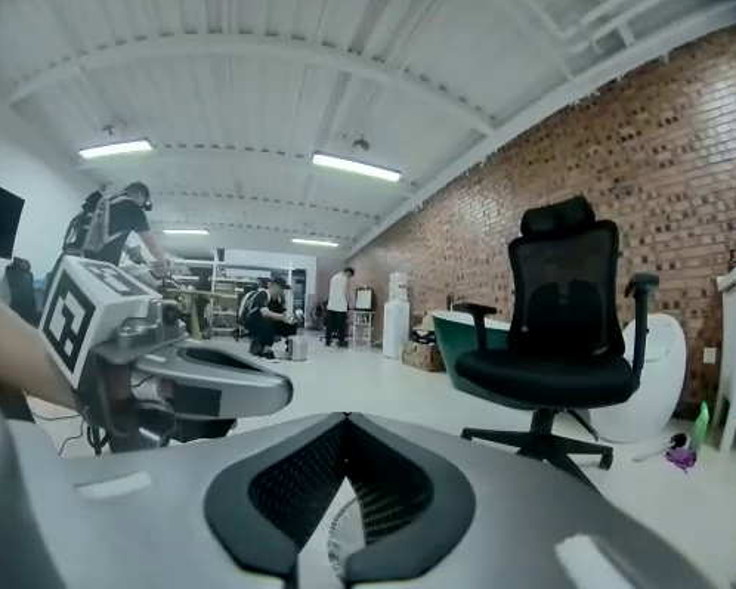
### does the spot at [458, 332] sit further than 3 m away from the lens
No.

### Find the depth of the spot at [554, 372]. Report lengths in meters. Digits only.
0.5

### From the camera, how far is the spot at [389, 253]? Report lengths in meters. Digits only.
4.4

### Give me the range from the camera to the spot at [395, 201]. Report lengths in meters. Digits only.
4.3

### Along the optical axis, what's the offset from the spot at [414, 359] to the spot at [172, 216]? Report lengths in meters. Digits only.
1.6

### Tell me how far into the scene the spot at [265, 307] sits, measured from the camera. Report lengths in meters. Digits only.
2.8

